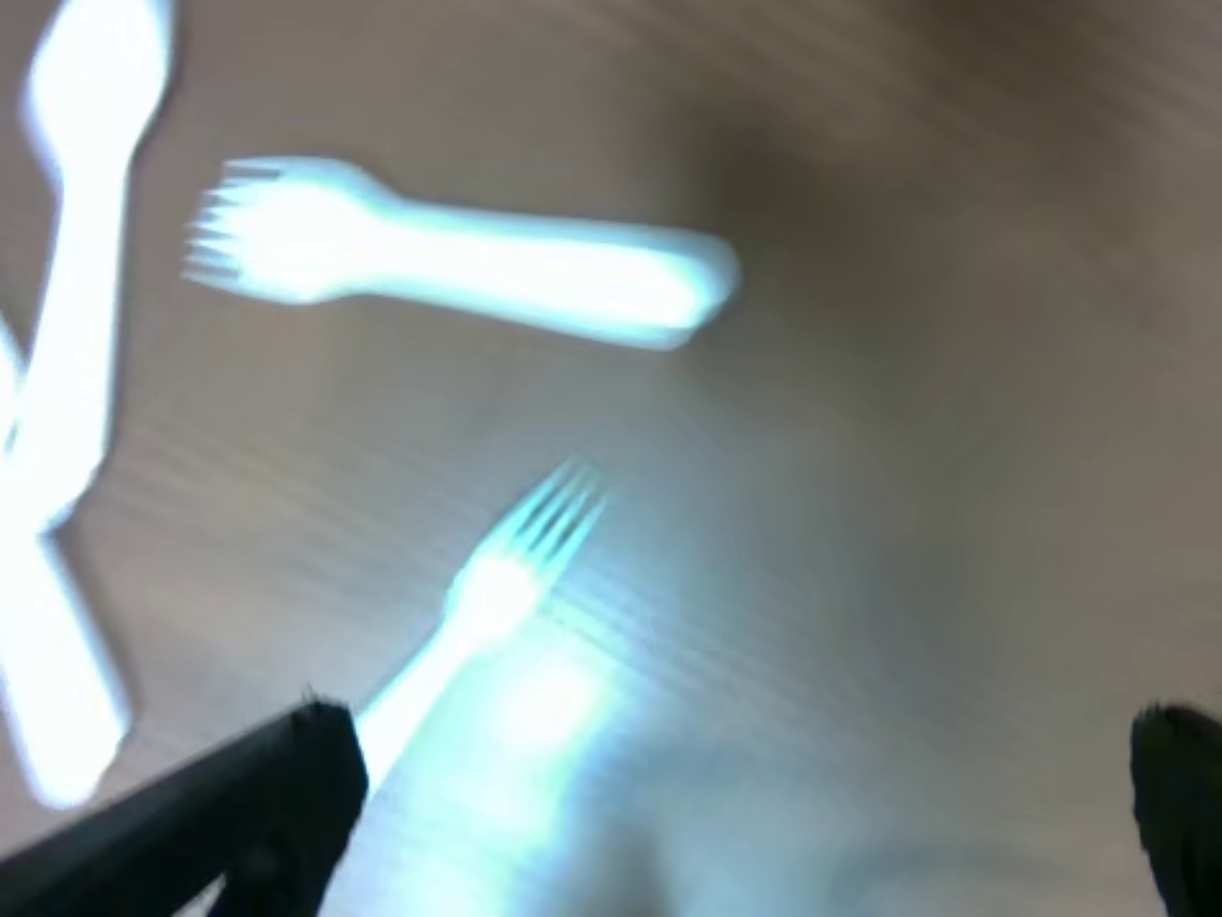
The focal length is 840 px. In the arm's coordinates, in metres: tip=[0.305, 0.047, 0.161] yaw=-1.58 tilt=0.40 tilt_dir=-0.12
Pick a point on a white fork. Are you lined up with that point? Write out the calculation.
White fork: at (55, 677)
Where the gripper would land: (707, 529)
Error right in the image ~ -0.211 m
Error up in the image ~ -0.050 m
Image right, in the arm's axes = (cos(yaw), sin(yaw)) = (cos(-1.58), sin(-1.58)) = (-0.009, -1.000)
Image up, in the arm's axes = (-sin(yaw), cos(yaw)) = (1.000, -0.009)
Move = error right * image right + error up * image up = -0.211 * (-0.009, -1.000) + (-0.050) * (1.000, -0.009) = (-0.048, 0.211) m
New position = tip + move = (0.305, 0.047) + (-0.048, 0.211) = (0.257, 0.258) m
Length of the move = sqrt((-0.048)**2 + 0.211**2) = 0.216 m
Lined up (within 0.02 m)? 0.216 >= 0.02, so no
